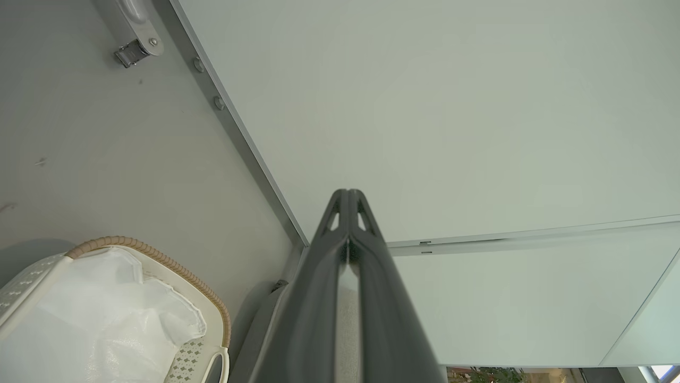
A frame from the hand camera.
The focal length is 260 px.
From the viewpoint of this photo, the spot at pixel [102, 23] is 17.6 in away.
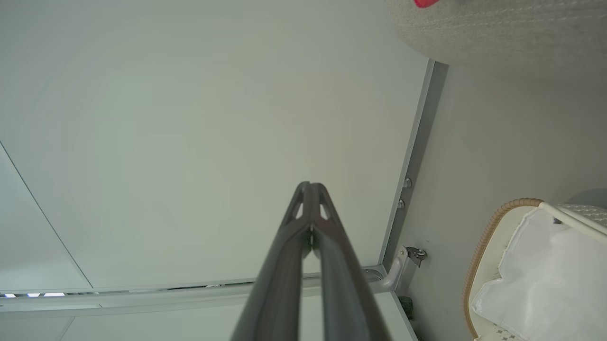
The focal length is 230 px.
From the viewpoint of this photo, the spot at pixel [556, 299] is 13.8 in away.
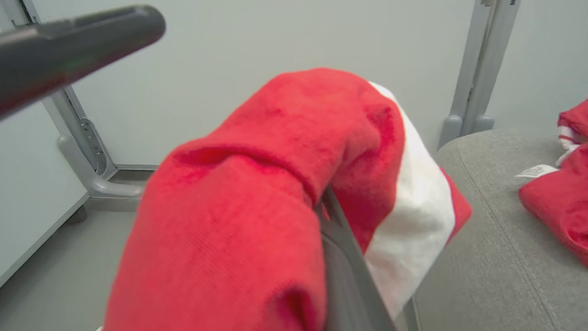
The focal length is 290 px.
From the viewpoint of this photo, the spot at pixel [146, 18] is 3.5 in away.
